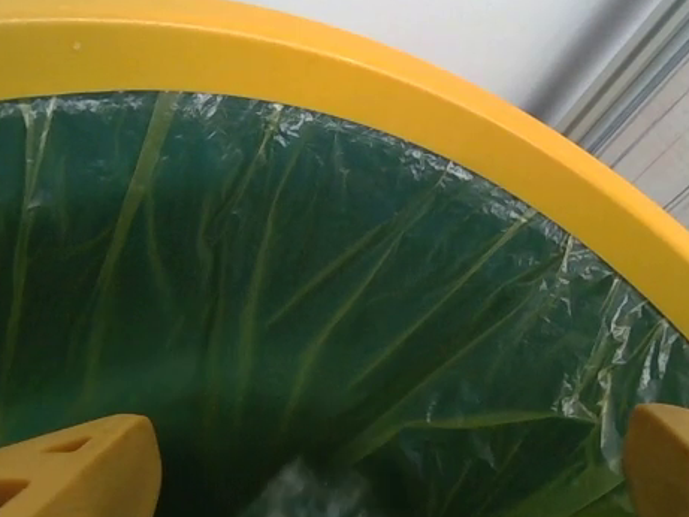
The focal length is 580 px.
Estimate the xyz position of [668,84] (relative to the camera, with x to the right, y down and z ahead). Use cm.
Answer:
(34.2, -18.3, 58.1)

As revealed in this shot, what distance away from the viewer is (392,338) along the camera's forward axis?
0.650 feet

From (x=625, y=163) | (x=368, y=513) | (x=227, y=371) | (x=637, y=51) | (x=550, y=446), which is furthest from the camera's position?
(x=625, y=163)

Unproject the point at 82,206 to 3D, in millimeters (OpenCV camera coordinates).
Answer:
(-61, -12, 140)

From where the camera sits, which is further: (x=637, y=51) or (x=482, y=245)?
(x=637, y=51)

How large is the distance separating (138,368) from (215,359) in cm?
2.6

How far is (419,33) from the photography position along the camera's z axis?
1.599 feet

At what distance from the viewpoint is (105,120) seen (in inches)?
5.06

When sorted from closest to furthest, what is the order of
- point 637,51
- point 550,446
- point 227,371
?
point 550,446 < point 227,371 < point 637,51

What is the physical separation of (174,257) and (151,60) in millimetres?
60

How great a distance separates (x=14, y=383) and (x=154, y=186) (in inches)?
2.72

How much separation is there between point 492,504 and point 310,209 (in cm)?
11.9

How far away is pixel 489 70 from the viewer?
59.8 centimetres

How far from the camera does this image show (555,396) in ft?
0.582

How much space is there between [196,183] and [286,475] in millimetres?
147

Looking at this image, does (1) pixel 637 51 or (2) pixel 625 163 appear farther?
(2) pixel 625 163

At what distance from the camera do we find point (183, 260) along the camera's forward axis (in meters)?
0.169

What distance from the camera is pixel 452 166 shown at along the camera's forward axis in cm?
15.9

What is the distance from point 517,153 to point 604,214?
0.096 feet

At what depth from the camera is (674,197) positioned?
1.985 feet

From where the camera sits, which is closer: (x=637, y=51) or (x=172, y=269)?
(x=172, y=269)

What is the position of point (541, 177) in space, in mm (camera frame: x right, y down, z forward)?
(54, -22, 156)

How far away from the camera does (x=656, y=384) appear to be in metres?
0.160
